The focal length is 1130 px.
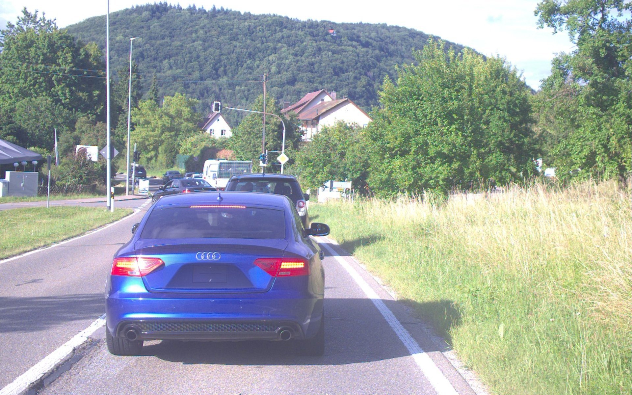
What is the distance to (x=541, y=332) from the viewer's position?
9.66 meters

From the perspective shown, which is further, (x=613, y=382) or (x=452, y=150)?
(x=452, y=150)

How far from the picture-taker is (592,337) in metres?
8.78

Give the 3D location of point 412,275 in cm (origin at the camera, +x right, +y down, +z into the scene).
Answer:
(136, 112, 1552)

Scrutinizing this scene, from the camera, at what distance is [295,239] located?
884 cm

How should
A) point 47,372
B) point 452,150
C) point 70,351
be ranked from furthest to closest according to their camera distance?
point 452,150 > point 70,351 > point 47,372

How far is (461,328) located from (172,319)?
3.56 meters

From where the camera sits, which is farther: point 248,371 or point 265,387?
point 248,371

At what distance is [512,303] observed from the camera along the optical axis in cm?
1203

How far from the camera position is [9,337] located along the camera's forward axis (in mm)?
10690

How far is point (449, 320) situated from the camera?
11668mm

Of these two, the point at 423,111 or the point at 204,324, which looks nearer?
the point at 204,324

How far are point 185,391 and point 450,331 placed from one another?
3.69 meters

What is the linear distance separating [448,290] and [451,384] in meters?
5.61

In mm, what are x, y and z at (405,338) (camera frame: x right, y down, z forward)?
(873, 1381, 10786)

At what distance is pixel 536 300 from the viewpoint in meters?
12.4

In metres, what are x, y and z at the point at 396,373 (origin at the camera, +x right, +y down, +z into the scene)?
(0.65, 1.41, 8.88)

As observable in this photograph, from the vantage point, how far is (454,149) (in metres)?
40.9

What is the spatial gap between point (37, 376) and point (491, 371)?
11.3 ft

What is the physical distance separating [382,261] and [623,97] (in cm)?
1916

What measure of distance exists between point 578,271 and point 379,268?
528 centimetres

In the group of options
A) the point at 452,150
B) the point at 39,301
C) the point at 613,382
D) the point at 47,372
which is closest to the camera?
the point at 613,382

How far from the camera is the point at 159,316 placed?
27.9 ft
